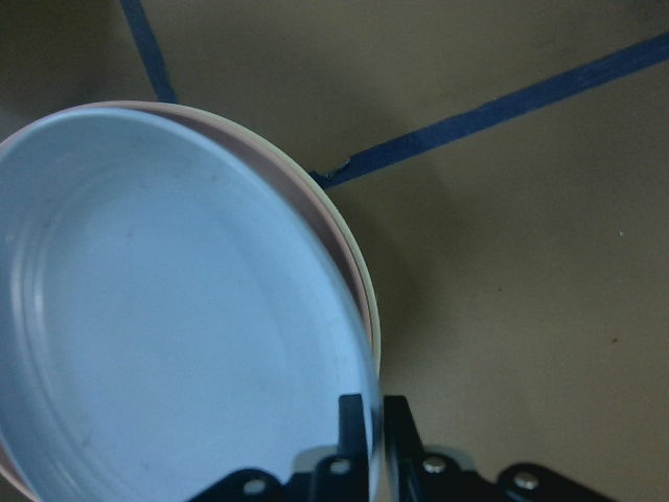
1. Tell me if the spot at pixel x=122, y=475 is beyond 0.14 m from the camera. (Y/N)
Y
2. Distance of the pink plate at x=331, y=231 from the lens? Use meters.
0.182
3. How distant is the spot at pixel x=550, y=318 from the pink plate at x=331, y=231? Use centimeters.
10.6
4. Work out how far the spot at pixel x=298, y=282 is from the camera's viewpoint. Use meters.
0.185
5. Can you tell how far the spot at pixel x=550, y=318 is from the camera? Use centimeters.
21.1
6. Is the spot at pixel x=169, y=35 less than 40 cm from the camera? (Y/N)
Y
